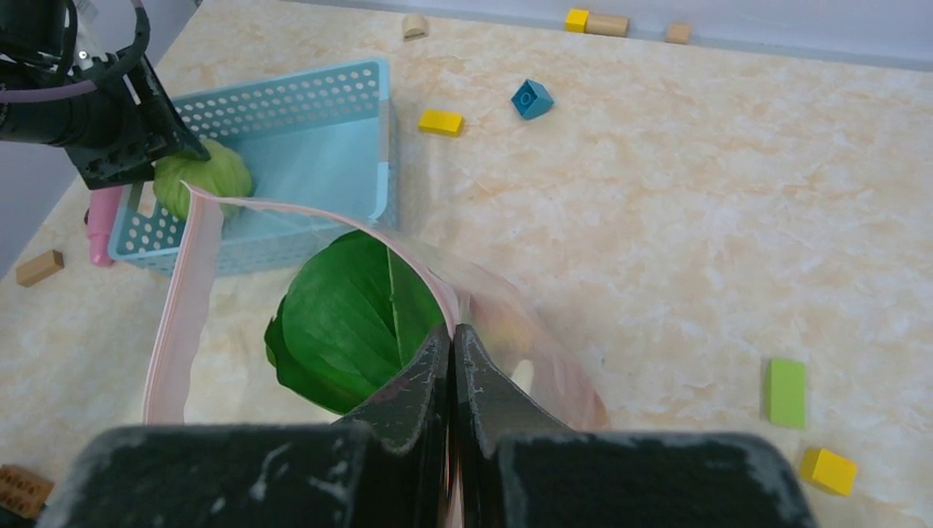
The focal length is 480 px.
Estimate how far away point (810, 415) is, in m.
0.393
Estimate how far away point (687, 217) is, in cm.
48.0
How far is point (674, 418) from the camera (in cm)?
40.9
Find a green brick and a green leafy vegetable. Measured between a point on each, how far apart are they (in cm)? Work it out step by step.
Green brick: pixel (786, 384), depth ~ 39.1 cm
Green leafy vegetable: pixel (354, 319), depth ~ 22.8 cm
Difference across the image ~ 32.7 cm
Depth difference = 39.1 - 22.8 = 16.3 cm
Distance = sqrt(difference across the image**2 + depth difference**2) = sqrt(32.7**2 + 16.3**2) = 36.5 cm
